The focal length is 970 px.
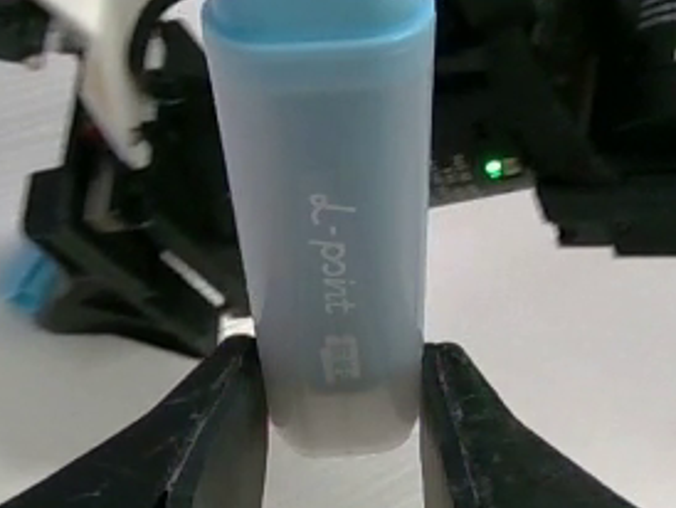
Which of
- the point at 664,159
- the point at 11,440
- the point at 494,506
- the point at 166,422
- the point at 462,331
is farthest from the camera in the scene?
the point at 462,331

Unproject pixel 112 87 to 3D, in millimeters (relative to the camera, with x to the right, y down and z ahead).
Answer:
(-60, -45, 262)

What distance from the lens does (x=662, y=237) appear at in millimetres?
247

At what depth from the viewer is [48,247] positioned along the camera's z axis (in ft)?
0.938

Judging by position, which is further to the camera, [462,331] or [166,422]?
[462,331]

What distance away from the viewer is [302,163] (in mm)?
98

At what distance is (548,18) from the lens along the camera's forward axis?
235mm

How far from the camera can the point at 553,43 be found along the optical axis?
0.777 ft

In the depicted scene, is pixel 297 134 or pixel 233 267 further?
pixel 233 267

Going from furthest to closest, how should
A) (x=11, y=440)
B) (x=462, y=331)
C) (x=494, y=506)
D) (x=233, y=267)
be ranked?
1. (x=462, y=331)
2. (x=11, y=440)
3. (x=233, y=267)
4. (x=494, y=506)

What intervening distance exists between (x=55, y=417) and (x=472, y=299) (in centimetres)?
19.6

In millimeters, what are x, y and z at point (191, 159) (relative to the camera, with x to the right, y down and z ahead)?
(-44, -29, 293)

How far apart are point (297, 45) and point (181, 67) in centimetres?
21.5

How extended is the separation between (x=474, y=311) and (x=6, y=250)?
209mm

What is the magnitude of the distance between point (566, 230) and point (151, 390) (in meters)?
0.193

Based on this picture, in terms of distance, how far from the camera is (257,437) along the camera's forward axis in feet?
0.422

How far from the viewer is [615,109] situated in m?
0.242

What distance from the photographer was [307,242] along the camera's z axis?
0.107 metres

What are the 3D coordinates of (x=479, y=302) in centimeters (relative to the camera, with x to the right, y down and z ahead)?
(6.8, 2.3, 45.8)

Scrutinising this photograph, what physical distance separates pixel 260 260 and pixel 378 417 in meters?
0.033

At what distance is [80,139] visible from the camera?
0.278 meters

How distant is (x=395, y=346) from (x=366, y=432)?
1.8cm

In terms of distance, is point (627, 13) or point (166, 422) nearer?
point (166, 422)
